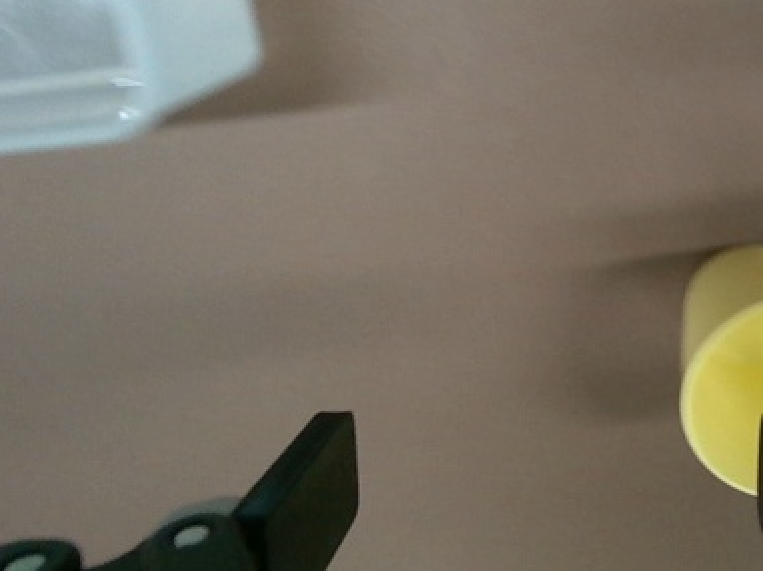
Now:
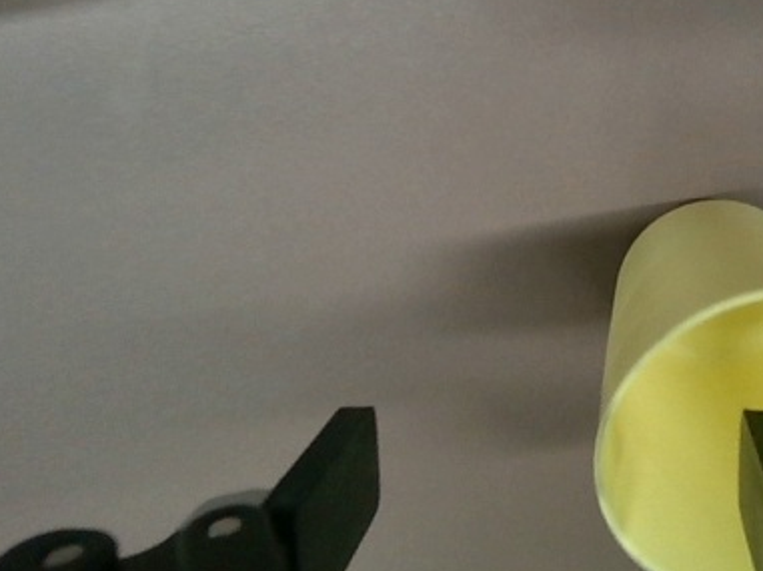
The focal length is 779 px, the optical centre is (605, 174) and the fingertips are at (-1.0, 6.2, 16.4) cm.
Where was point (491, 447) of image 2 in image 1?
[586, 423]
